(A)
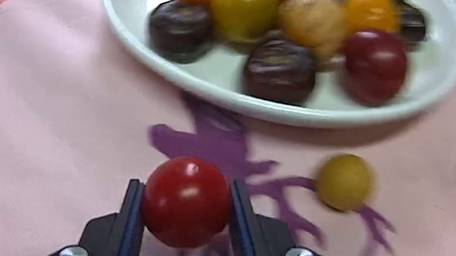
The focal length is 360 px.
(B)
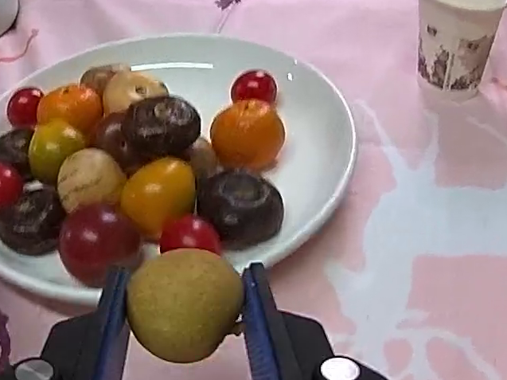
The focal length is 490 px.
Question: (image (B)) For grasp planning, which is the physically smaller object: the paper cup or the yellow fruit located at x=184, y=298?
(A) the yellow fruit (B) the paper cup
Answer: A

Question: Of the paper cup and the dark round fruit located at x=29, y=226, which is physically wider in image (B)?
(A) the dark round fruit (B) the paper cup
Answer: B

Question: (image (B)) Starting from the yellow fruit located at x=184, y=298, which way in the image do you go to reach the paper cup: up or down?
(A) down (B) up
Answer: B

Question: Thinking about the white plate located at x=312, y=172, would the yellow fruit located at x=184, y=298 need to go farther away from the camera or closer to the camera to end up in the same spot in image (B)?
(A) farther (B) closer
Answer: A

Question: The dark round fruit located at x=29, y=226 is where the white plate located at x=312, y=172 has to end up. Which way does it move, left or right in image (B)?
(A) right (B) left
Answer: B

